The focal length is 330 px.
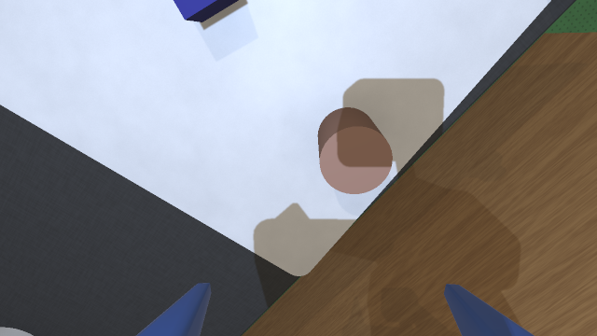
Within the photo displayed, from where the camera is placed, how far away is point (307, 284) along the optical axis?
1000mm

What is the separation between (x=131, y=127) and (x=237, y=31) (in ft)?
0.394

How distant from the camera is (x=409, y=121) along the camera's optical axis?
0.871ft

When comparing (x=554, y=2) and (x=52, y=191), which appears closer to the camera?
(x=554, y=2)

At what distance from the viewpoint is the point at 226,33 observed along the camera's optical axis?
24.6 cm

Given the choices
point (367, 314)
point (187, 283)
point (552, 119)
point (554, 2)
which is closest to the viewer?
point (554, 2)

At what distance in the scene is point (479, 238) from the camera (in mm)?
565

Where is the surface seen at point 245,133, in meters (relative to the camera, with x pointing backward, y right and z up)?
(-0.274, -0.044, 0.029)

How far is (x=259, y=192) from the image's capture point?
0.964 feet

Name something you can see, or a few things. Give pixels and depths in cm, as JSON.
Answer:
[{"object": "cylinder", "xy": [353, 151], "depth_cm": 21.3}]

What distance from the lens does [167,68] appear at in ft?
0.842

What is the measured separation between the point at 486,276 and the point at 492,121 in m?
0.382

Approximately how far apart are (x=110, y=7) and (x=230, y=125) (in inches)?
4.77

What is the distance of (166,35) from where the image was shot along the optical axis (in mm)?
248

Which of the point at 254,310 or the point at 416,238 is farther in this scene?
the point at 416,238

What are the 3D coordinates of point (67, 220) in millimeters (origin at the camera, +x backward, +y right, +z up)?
(-312, -220, -50)

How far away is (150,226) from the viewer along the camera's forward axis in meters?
0.311

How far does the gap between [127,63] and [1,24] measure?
96mm
